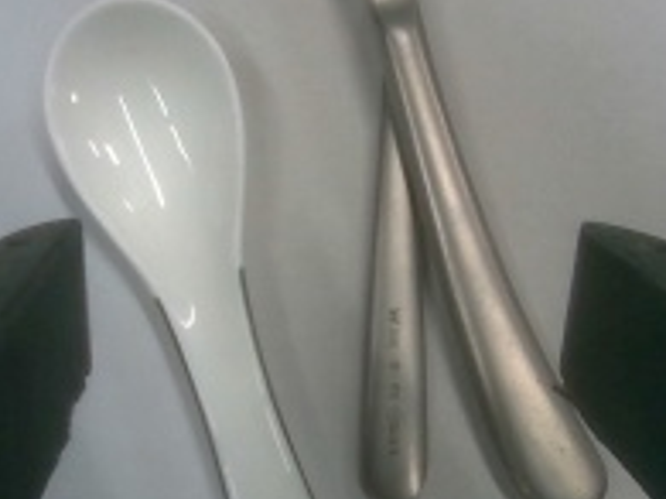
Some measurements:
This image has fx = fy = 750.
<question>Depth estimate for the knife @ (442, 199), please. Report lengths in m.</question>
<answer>It's roughly 0.16m from the lens.</answer>
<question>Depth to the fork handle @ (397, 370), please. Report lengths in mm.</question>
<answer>Somewhere near 155mm.</answer>
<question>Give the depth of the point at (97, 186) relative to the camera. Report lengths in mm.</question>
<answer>About 156mm.</answer>
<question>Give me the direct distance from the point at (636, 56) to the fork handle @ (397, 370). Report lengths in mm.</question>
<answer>Roughly 98mm in a straight line.</answer>
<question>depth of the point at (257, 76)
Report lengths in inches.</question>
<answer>About 7in from the camera.</answer>
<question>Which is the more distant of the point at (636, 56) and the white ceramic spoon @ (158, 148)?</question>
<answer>the point at (636, 56)</answer>
